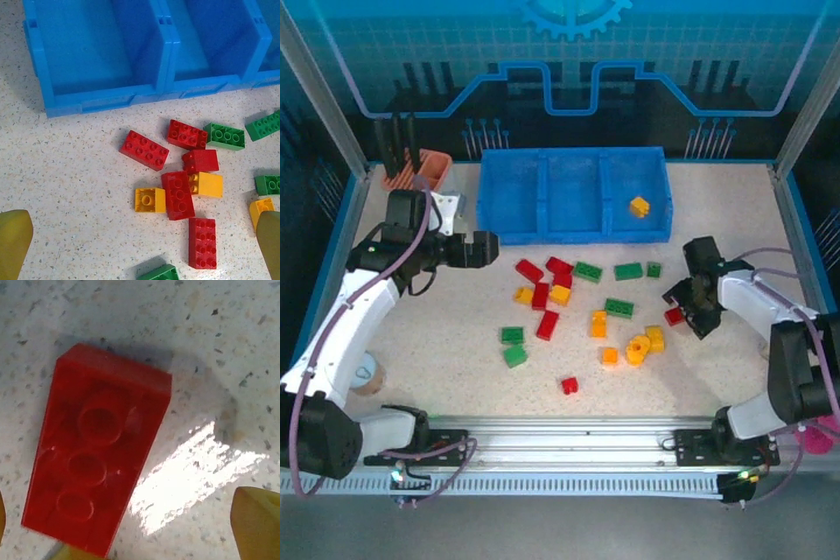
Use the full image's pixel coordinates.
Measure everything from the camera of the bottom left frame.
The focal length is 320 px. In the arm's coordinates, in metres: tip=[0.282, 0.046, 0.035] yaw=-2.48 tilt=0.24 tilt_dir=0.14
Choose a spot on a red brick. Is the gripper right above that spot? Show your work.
Red brick: at (94, 448)
Where the gripper would land: (121, 492)
Error right in the image ≈ -0.008 m
Error up in the image ≈ 0.014 m
Image right, in the arm's axes = (cos(yaw), sin(yaw)) = (cos(-2.48), sin(-2.48)) = (-0.789, -0.614)
Image up, in the arm's axes = (-sin(yaw), cos(yaw)) = (0.614, -0.789)
Move = error right × image right + error up × image up = -0.008 × (-0.789, -0.614) + 0.014 × (0.614, -0.789) = (0.015, -0.006) m
New position = tip + move = (0.282, 0.046) + (0.015, -0.006) = (0.297, 0.040) m
Length of the move = √(0.015² + (-0.006)²) = 0.016 m
Lined up (within 0.02 m)? 0.016 < 0.02, so yes
